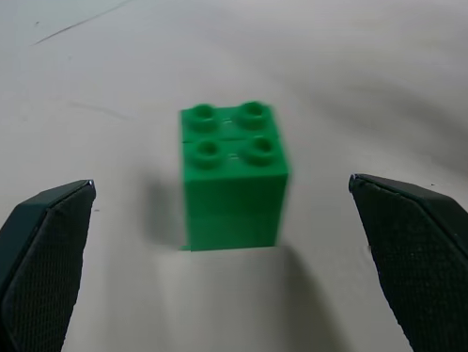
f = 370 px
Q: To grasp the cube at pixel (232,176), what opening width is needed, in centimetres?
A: 2.8cm.
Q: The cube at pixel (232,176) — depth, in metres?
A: 0.100m.
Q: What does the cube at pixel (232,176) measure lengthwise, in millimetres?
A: 46mm.
